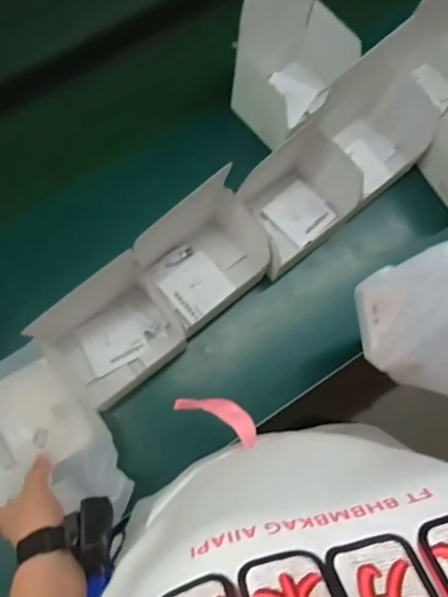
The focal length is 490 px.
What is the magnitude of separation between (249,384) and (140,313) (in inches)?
7.18

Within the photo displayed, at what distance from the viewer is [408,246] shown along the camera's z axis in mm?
779

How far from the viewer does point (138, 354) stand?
65.8 cm

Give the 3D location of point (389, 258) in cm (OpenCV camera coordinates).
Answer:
(25.5, -6.1, 77.2)

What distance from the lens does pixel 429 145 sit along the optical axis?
2.352 feet

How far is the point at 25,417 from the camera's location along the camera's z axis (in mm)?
589

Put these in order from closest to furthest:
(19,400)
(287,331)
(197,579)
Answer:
(197,579)
(19,400)
(287,331)

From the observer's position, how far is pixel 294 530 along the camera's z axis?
0.242 metres

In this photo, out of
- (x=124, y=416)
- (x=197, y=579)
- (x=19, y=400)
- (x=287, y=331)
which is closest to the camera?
(x=197, y=579)

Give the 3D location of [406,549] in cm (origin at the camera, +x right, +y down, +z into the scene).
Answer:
(8.3, 11.5, 22.6)

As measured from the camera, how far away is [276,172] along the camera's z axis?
27.45 inches

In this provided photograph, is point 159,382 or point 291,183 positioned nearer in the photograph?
point 159,382

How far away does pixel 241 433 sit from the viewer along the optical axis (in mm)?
467

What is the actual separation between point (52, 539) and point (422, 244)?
2.143ft

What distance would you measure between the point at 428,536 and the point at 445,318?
256 millimetres

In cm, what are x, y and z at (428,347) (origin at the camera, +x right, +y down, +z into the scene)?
(19.9, 4.8, 48.6)

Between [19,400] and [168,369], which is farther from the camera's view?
[168,369]

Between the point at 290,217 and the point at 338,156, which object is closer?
the point at 338,156

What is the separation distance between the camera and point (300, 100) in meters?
0.781

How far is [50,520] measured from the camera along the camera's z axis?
1.600 ft

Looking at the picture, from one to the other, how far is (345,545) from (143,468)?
1.526 ft

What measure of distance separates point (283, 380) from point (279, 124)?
0.366m
